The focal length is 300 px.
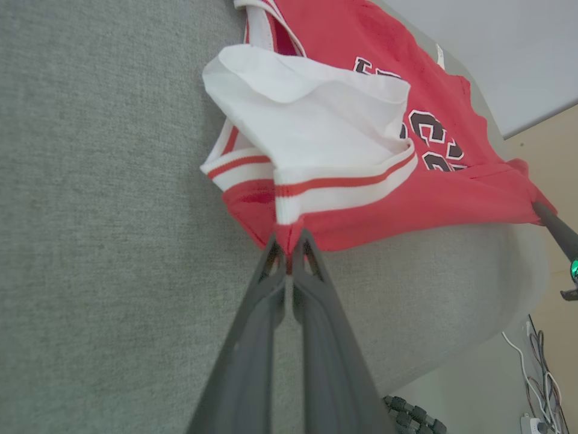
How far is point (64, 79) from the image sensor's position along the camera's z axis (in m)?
0.12

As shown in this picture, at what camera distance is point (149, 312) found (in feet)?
0.39

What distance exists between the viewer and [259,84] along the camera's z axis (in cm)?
15.5

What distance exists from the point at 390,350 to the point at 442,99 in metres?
0.29

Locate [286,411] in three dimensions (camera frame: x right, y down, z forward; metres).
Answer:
(-0.001, 0.101, 0.144)

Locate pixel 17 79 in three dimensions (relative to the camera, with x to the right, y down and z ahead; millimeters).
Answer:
(-109, -55, 113)

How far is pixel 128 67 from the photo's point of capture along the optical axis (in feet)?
0.46

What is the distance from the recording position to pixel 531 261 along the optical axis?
0.43 m

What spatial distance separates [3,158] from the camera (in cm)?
10.4

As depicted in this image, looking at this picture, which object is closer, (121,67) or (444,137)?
(121,67)

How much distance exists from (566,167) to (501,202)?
1108 millimetres

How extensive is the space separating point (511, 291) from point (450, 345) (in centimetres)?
18.1

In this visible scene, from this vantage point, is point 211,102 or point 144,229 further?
point 211,102

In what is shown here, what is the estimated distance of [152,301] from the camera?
0.397 feet

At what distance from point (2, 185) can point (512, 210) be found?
1.365 feet

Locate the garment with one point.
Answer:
[357,151]

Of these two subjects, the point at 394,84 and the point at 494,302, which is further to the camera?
the point at 494,302

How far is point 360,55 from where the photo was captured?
0.873ft
